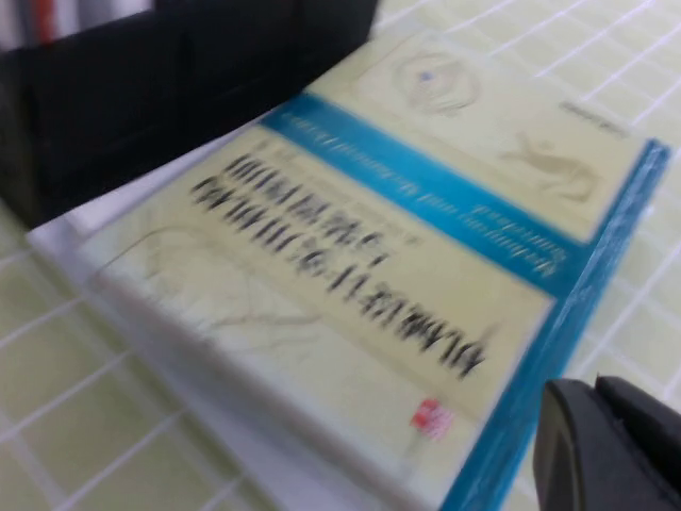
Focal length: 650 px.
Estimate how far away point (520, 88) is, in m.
0.390
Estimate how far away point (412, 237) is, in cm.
30.0
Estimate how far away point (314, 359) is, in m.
0.255
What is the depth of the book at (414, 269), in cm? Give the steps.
Real size ~ 18.9 cm
Endpoints: (199, 164), (572, 347)
Size in the image = sqrt((572 - 199)**2 + (347 - 164)**2) = 415 px
Distance = focal length * real size / size in the image = 650 * 18.9 / 415 = 29.6 cm
